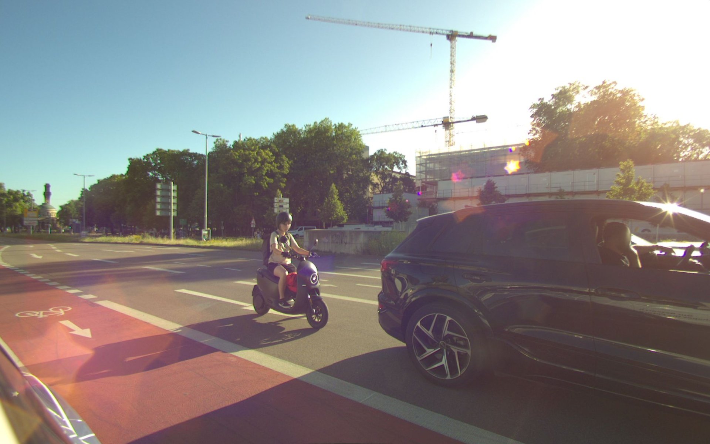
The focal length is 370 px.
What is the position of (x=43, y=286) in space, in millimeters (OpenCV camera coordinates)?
(-8066, 1679, 9710)

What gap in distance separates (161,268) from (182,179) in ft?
222

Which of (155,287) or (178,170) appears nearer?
(155,287)

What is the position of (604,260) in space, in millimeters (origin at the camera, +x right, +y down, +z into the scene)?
(1868, 284, 2707)

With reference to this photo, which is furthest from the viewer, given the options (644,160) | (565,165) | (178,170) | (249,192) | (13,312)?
(178,170)

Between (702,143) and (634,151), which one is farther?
(702,143)

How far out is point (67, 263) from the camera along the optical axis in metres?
15.8

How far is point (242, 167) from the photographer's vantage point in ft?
207

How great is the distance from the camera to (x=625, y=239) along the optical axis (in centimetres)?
333

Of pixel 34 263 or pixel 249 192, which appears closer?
pixel 34 263

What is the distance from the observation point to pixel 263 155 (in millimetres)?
65178

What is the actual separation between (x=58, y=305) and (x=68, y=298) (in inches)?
30.1

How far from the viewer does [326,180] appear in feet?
262

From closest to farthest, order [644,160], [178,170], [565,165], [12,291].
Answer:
[12,291] → [644,160] → [565,165] → [178,170]

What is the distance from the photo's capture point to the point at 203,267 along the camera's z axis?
13600mm

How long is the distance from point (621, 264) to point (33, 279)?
14285 millimetres

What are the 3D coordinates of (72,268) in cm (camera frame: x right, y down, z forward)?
(-1046, 176, 1393)

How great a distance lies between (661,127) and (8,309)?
2869 inches

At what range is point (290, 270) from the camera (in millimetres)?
5855

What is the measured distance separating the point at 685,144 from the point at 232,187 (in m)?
69.1

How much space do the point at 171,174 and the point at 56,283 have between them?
75527 millimetres

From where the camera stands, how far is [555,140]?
2162 inches

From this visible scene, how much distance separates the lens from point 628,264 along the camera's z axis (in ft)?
8.70
